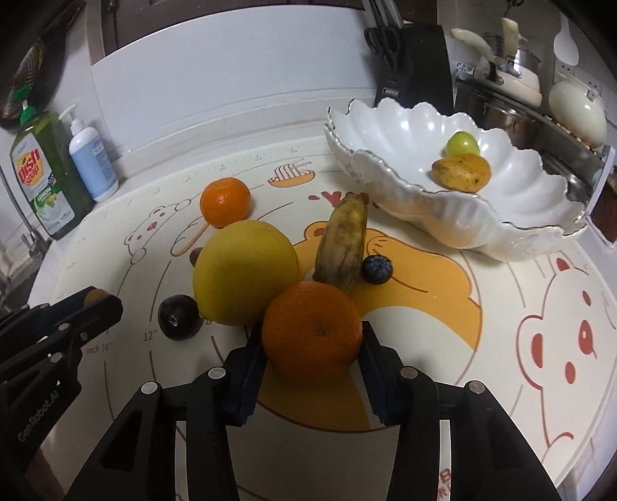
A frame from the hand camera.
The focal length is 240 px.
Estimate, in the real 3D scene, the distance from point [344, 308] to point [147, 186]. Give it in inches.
13.4 in

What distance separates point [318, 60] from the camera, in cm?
31.2 cm

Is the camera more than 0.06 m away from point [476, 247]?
Yes

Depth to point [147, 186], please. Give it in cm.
27.8 cm

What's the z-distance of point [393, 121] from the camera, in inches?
10.4 in

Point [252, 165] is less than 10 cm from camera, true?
No

